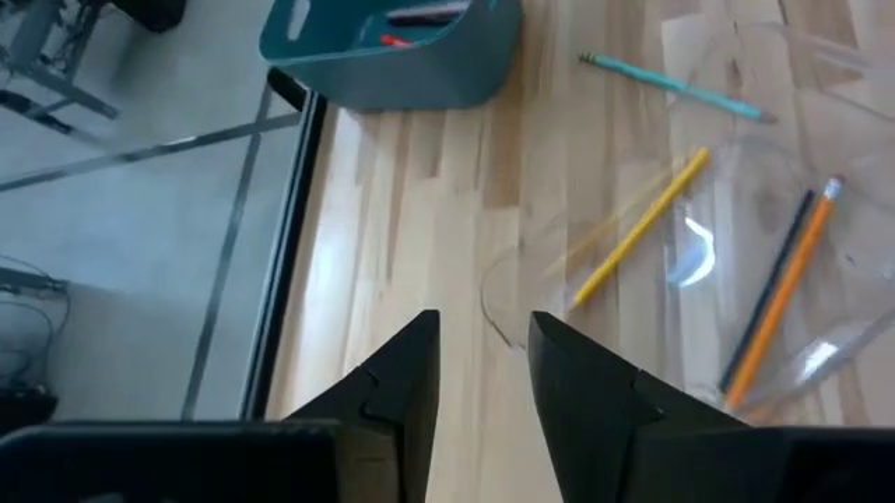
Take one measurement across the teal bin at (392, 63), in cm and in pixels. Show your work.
Real size ≈ 27.2 cm
Edge pixels: (260, 55), (512, 55)
Apparent size = 512 − 260 = 252 px
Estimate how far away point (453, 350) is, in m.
0.416
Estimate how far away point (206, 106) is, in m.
2.560
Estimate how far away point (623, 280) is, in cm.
36.9
